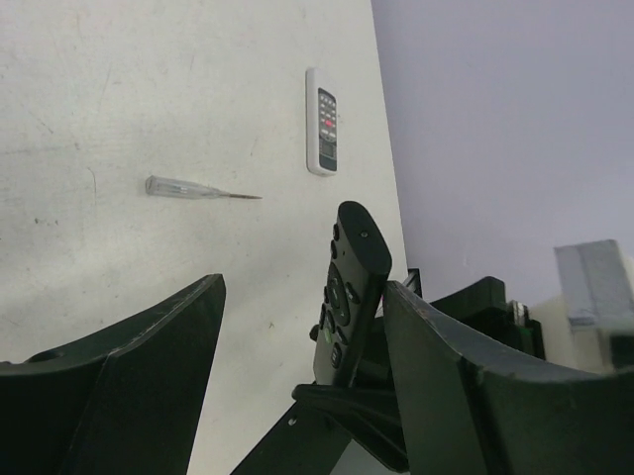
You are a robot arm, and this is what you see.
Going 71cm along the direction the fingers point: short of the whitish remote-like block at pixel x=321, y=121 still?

no

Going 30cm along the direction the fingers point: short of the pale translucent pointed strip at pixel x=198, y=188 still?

no

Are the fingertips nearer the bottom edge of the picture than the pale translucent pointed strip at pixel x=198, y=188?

yes

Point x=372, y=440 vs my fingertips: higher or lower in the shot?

lower

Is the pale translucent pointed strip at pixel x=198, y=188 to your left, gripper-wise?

yes

